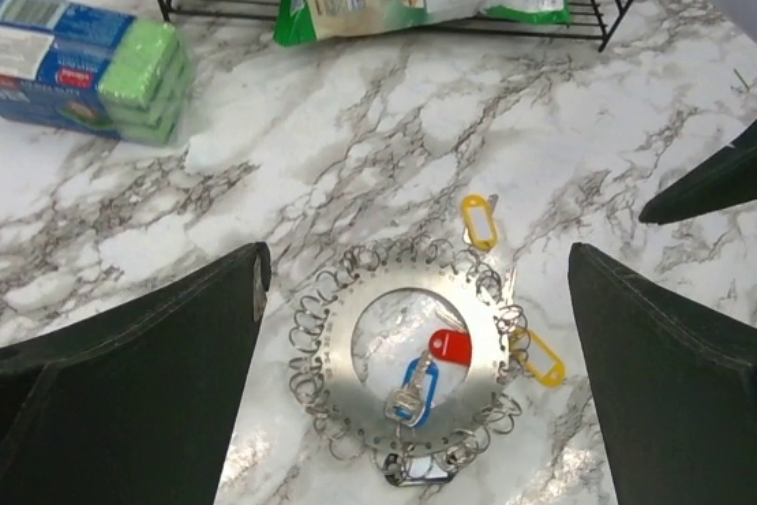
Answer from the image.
Is the red-headed key near 450,345 sitting left or right of the fingertips?
right
How far off is the red-headed key near 450,345 from whoever took this picture?
approximately 38.5 centimeters
Estimate the left/right move needed to align the gripper with the yellow plastic tag near 473,206.
3.5 centimeters to the right
If we only count the gripper's forward direction, how far is the yellow plastic tag near 473,206 from the fingertips?
approximately 19.3 centimeters
